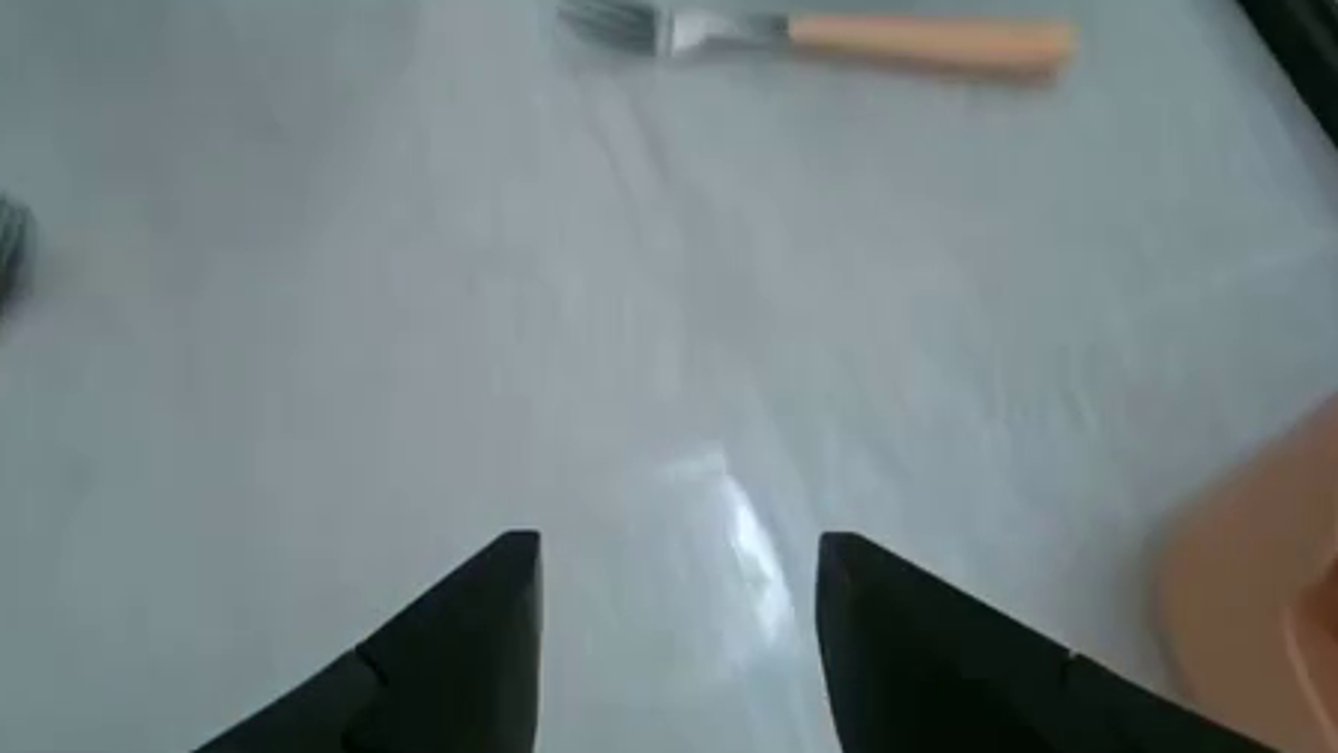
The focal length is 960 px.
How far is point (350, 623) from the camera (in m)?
0.32
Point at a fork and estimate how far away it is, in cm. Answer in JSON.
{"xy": [987, 46], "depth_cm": 37.9}
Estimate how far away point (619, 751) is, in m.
0.31
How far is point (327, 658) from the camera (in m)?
0.32
